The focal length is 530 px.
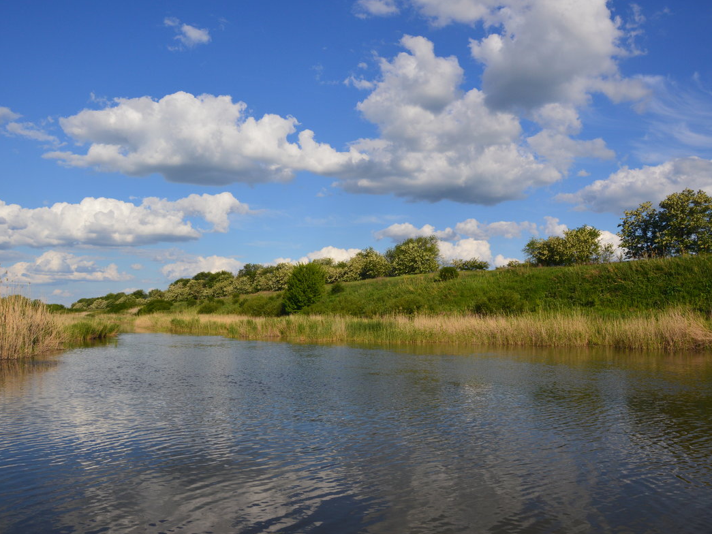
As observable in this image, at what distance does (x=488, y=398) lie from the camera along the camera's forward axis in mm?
10345

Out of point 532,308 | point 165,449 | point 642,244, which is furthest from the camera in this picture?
point 642,244

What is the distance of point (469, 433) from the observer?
7.58m

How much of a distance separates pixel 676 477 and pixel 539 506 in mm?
1911

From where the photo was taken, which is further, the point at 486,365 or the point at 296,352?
the point at 296,352

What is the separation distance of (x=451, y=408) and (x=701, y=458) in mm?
3841

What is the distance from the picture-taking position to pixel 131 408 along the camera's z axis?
943 cm

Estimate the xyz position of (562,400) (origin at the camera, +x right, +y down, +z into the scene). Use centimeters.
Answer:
(385, 250, 1001)

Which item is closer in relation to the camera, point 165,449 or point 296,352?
point 165,449

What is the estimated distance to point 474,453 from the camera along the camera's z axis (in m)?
6.55

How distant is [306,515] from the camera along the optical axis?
15.3ft

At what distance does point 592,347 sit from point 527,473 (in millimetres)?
16518

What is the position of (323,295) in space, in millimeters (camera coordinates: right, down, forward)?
(-3458, 3066, 56328)

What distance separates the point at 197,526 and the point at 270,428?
347 centimetres

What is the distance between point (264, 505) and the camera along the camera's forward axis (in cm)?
490

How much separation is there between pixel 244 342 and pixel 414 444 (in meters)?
20.5

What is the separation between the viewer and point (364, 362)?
659 inches

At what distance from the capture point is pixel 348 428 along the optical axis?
784 cm

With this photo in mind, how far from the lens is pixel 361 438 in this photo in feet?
24.0

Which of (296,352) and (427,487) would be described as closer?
(427,487)

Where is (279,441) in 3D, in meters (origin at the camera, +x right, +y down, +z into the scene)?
(-1.04, 2.34, 7.17)

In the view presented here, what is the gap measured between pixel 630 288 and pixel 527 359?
880 inches

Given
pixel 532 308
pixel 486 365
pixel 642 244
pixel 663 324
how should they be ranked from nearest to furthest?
pixel 486 365 → pixel 663 324 → pixel 532 308 → pixel 642 244
